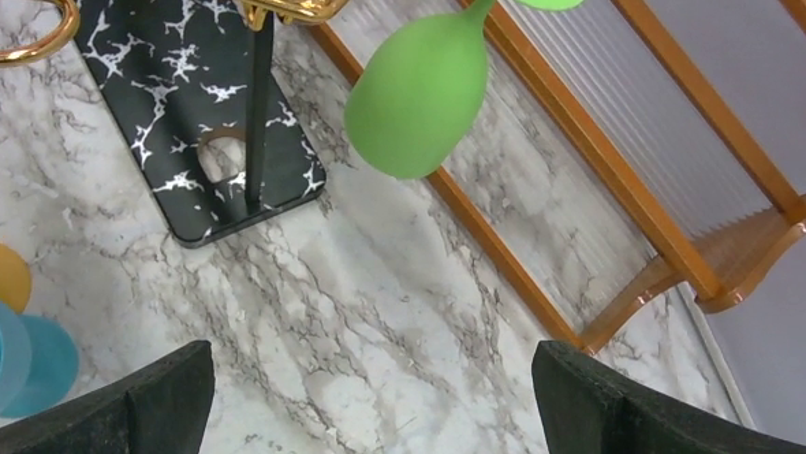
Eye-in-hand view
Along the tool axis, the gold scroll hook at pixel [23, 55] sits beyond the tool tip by 2.8 inches.
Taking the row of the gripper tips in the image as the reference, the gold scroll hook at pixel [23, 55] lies above it.
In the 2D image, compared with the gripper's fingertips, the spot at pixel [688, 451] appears lower.
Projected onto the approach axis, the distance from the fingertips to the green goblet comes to 8.1 inches.
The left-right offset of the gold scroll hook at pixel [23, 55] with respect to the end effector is 4.0 inches left.
